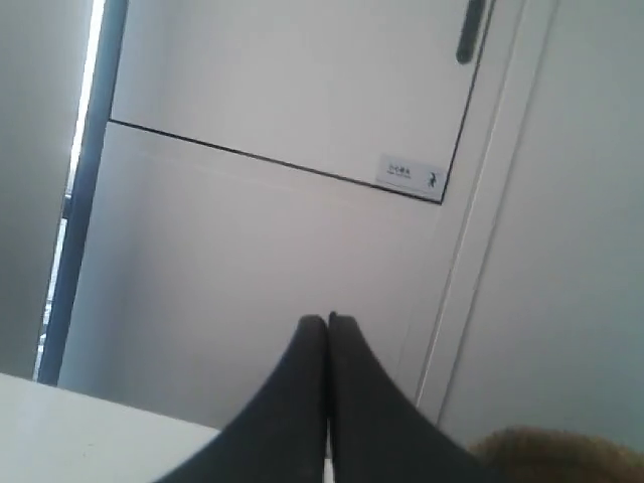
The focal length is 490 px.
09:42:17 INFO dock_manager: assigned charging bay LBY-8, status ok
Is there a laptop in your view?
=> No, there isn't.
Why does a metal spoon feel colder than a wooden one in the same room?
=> Metal conducts heat away from your hand faster than wood does, so it feels colder even at the same temperature.
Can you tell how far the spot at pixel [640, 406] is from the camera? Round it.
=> 110 cm
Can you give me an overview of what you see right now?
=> I see large, plain pale grey panels with a thin dark seam across them and a small label near the seam. A dark, pointed shape that looks like my gripper rises from the bottom centre, above a white surface. A blurry brown object sits in the lower right corner.
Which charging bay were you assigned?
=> I was assigned charging bay LBY-8.
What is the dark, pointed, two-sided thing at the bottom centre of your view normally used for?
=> Gripping and picking things up.
